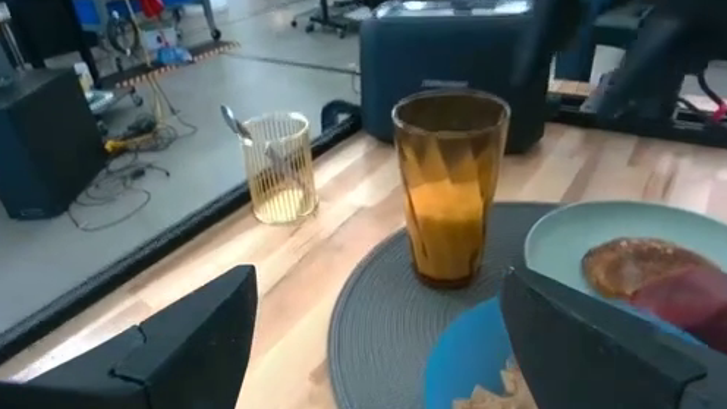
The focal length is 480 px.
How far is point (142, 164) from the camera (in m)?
2.732
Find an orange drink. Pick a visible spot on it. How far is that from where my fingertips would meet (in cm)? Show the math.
Where the fingertips would meet: at (381, 285), depth ≈ 11.0 cm
Orange drink: at (450, 188), depth ≈ 36.8 cm
Forward = object depth - fingertip depth = 36.8 - 11.0 = 25.8 cm
Right of the fingertips ≈ 7.8 cm
Down from the fingertips ≈ -3.0 cm
Distance = sqrt(forward^2 + right^2 + down^2) = sqrt(25.8^2 + 7.8^2 + (-3.0)^2) = 27.1 cm
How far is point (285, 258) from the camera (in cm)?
49.5
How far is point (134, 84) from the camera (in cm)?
368.7
